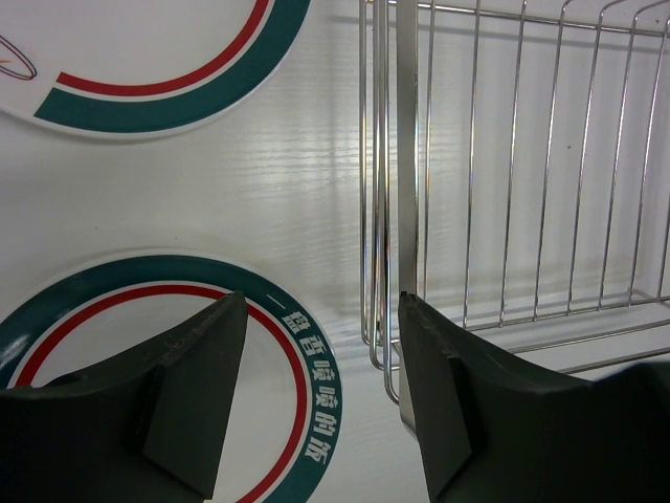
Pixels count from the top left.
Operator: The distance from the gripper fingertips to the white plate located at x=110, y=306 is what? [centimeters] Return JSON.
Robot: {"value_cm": 14}
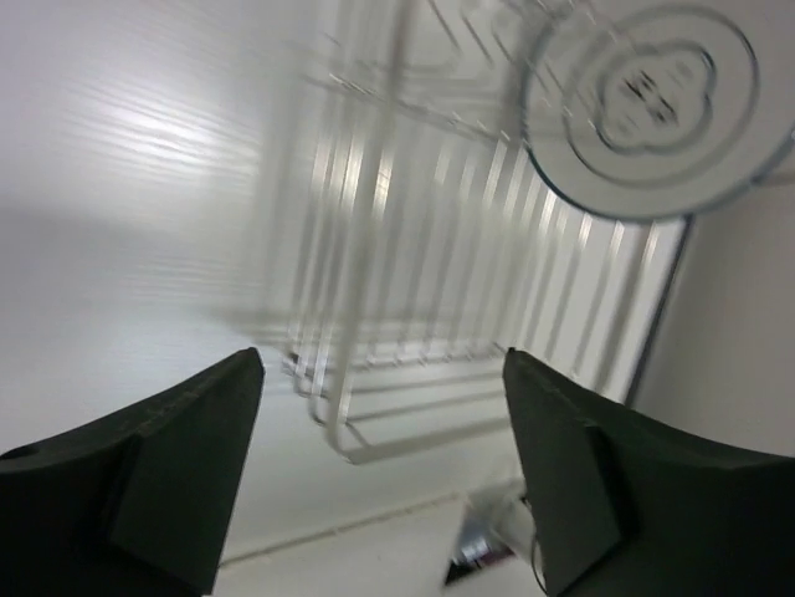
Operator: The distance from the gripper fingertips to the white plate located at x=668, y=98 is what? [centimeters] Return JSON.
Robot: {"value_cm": 34}
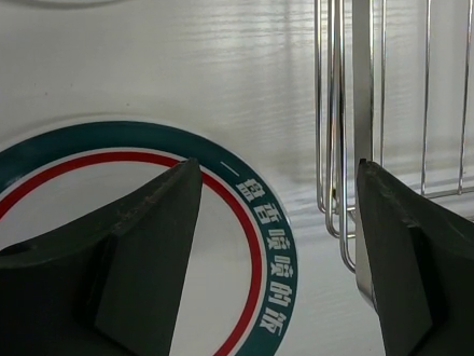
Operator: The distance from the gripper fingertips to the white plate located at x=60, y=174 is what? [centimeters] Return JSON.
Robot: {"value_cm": 14}
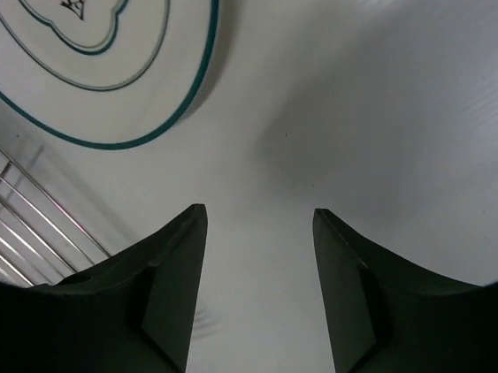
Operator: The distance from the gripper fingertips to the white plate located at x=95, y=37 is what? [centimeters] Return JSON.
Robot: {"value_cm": 14}
